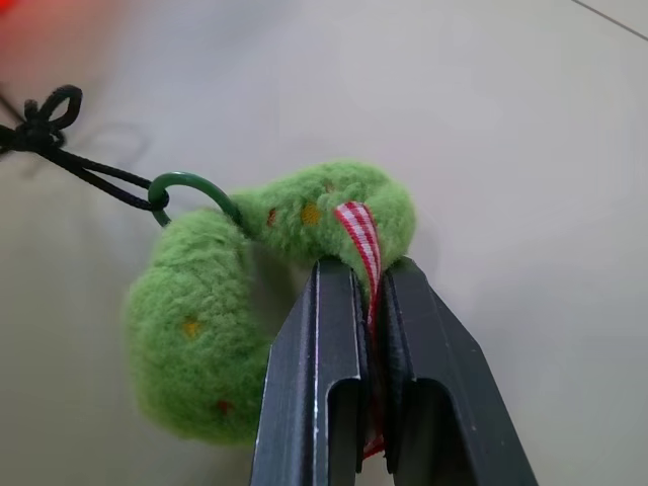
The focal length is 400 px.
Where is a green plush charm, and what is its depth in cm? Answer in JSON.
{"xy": [218, 333], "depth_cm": 7.7}
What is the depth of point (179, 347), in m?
0.076
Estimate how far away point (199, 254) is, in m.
0.087
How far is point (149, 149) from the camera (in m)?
0.133
